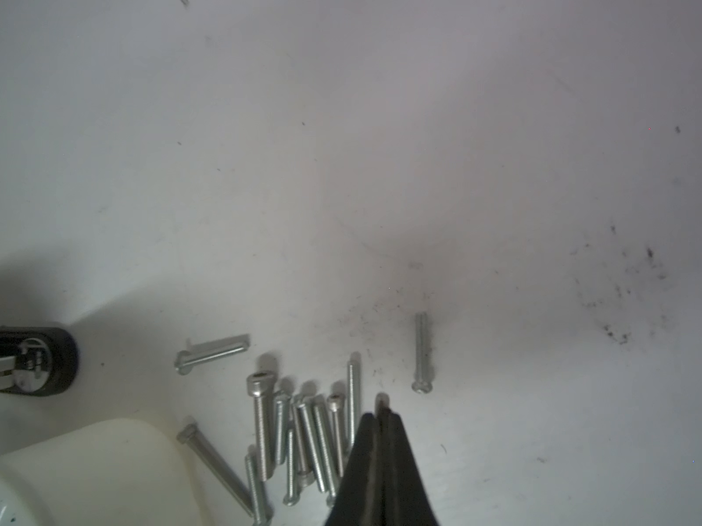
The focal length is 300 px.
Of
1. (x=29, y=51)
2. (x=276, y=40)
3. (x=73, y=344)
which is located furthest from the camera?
(x=29, y=51)

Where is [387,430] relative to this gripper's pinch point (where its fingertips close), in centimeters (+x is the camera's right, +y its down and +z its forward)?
(0.3, -0.5, -1.0)

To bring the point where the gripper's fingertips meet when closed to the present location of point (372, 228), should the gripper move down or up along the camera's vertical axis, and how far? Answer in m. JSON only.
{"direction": "up", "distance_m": 0.066}

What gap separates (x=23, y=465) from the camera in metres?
0.115

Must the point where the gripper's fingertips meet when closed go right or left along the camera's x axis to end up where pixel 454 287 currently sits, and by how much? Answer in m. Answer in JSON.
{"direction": "right", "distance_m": 0.041}

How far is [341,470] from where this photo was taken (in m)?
0.142

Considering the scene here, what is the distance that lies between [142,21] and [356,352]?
8.89 inches

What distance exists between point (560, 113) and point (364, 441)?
0.488 feet

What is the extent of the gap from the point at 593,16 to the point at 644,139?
58mm

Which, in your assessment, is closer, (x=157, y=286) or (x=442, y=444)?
(x=442, y=444)

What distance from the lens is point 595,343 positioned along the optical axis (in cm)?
11.9

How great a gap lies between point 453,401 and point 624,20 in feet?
0.581

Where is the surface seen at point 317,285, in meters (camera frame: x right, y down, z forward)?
(-0.016, 0.011, 0.152)

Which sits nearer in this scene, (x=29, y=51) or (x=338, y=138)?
(x=338, y=138)

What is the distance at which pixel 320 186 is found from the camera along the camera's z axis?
6.06 inches

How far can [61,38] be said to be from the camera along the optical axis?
20.6 centimetres

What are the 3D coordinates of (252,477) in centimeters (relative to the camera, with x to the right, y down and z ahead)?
(-4.9, 10.1, 15.3)

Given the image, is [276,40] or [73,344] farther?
[73,344]

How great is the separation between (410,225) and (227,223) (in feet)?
0.326

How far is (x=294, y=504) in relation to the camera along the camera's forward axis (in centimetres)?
14.5

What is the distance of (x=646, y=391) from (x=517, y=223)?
0.271 ft

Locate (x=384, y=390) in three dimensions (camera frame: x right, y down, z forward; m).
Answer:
(0.016, 0.057, 0.140)

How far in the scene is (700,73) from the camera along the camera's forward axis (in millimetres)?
113

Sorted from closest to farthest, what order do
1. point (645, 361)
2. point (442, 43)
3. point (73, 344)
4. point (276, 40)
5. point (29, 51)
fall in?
point (645, 361), point (442, 43), point (276, 40), point (73, 344), point (29, 51)

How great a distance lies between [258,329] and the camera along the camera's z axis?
15.9cm

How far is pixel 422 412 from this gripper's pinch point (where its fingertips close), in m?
0.050

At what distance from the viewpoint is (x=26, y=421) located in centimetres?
19.6
